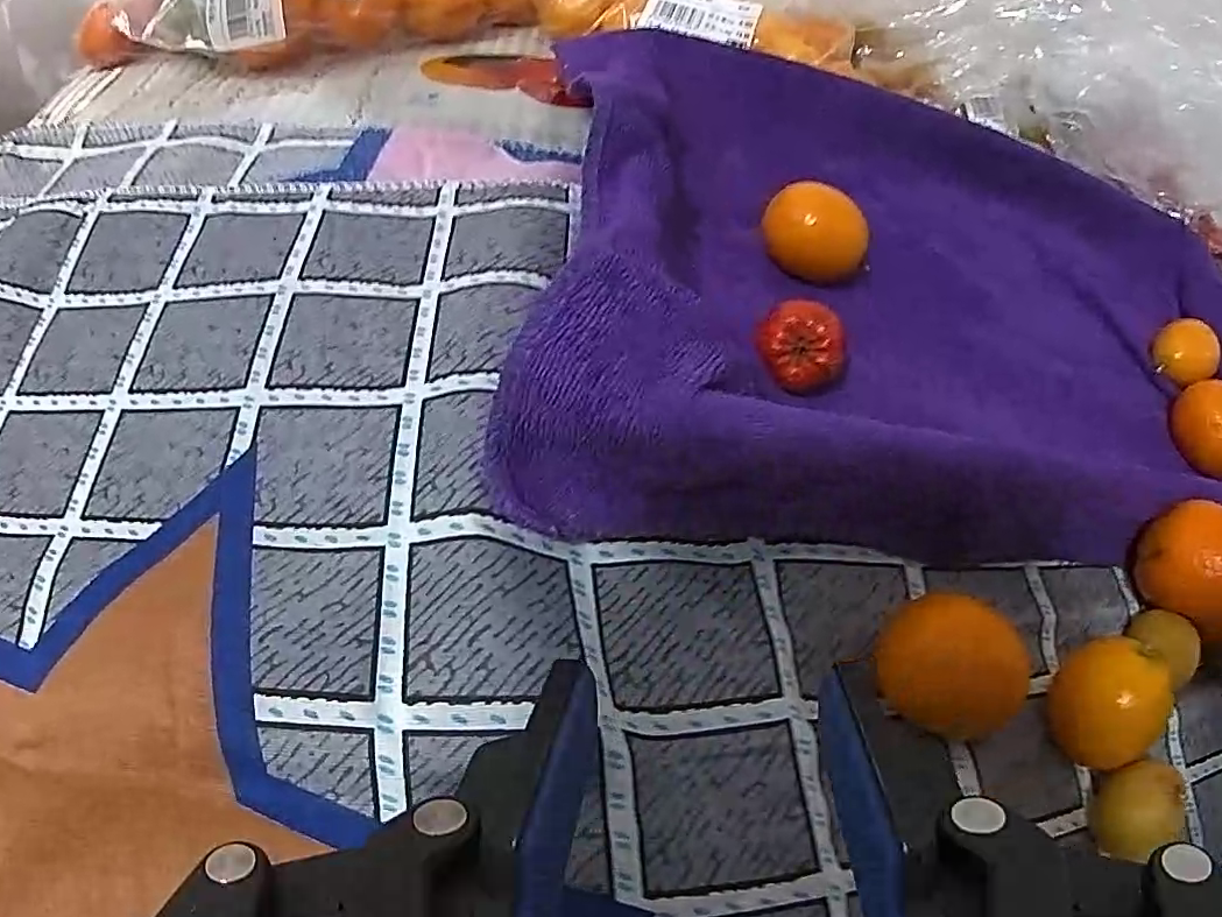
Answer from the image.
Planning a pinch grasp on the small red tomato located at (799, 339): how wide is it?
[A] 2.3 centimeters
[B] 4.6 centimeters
A
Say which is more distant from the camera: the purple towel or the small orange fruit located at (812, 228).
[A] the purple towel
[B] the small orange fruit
A
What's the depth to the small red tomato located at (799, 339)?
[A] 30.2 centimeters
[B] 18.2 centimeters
B
